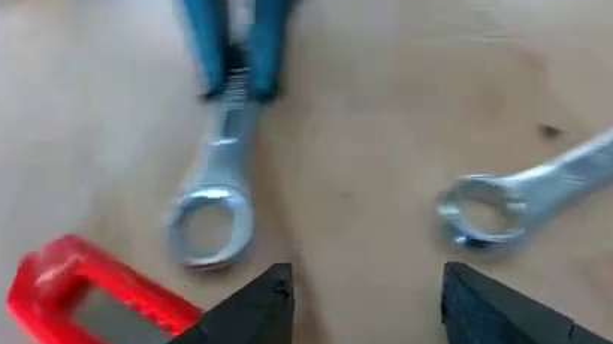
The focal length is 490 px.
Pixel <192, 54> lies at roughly 18 cm from the camera.
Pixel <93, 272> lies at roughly 13 cm from the camera.
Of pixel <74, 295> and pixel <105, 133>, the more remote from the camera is pixel <105, 133>.
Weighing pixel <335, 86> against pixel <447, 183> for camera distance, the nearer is pixel <447, 183>.
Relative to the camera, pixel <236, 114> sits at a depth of 16 cm.
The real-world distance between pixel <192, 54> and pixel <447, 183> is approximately 10 cm.
